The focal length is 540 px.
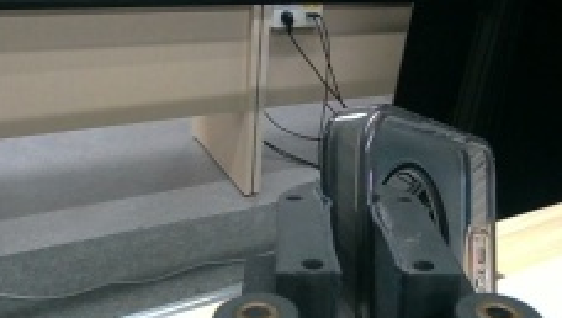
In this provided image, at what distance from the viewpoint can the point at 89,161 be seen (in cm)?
205.8

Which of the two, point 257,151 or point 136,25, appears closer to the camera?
point 136,25

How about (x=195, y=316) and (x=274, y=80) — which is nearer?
(x=195, y=316)

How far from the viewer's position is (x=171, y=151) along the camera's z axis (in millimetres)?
2161

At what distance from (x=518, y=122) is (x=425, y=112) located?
10.29 inches

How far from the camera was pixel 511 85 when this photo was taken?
4.599ft

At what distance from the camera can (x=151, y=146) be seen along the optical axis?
2195 millimetres

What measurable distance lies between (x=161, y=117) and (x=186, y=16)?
311mm

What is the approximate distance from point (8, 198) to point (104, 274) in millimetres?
550

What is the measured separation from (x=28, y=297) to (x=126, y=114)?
0.57 meters

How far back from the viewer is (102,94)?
154.3 centimetres

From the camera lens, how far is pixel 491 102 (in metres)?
1.43

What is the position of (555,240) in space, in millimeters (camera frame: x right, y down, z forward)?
(320, 95, 605)

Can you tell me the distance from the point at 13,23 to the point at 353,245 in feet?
4.85

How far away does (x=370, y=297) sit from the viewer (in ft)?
0.32

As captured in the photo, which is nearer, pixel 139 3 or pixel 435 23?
pixel 139 3

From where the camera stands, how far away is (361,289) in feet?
0.32

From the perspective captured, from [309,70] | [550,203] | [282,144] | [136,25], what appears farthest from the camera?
[282,144]

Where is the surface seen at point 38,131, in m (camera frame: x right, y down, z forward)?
(-0.674, -0.073, 1.518)

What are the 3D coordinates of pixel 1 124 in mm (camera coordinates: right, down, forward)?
(-750, -91, 1467)

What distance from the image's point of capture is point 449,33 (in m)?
1.42

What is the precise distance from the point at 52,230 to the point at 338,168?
5.628 feet

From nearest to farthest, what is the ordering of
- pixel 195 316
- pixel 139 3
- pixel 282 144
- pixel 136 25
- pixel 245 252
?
pixel 195 316 < pixel 139 3 < pixel 136 25 < pixel 245 252 < pixel 282 144
